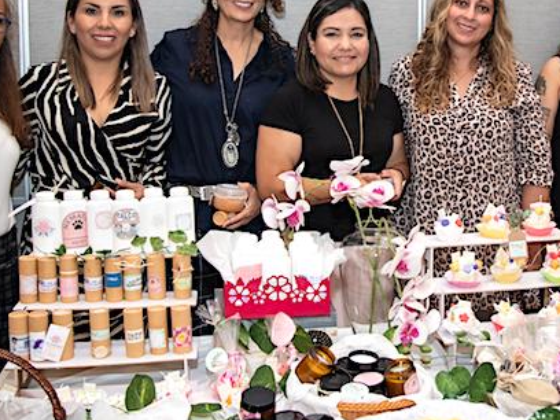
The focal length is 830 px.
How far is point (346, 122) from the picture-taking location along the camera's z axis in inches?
103

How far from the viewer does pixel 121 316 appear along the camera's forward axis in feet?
7.02

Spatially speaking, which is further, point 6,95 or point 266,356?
point 6,95

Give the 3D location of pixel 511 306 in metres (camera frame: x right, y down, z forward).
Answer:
(0.56, 0.24, 1.98)

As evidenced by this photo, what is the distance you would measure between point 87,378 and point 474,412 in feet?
3.03

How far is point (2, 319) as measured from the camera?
2.59 meters

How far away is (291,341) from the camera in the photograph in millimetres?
1914

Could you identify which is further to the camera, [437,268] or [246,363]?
[437,268]

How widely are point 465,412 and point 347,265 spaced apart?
1.89ft

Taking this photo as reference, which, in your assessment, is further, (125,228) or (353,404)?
(125,228)

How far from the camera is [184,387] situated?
1831 mm

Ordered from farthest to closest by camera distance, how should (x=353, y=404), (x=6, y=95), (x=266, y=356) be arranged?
(x=6, y=95) > (x=266, y=356) > (x=353, y=404)

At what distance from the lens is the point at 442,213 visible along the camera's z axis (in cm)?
218

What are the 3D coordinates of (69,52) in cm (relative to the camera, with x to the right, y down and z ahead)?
(-64, -48, 260)

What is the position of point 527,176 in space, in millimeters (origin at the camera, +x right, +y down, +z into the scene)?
(836, -111, 2729)

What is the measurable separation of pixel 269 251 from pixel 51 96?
100cm

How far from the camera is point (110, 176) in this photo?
254cm

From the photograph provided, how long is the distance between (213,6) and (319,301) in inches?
52.0

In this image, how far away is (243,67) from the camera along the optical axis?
2.82m

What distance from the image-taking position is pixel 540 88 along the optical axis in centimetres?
298

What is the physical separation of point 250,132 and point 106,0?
0.62 m

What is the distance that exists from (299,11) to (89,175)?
47.3 inches

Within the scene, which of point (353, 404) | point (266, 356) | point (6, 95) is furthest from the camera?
point (6, 95)
